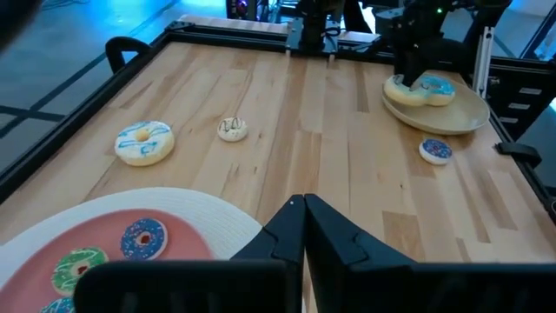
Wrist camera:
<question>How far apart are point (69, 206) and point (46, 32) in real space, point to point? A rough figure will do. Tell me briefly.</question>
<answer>I get 384 centimetres.</answer>
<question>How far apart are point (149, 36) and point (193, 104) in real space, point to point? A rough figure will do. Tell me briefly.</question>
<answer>I get 312 centimetres.</answer>
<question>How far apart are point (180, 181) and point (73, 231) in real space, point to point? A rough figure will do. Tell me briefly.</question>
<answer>I get 13 centimetres.</answer>
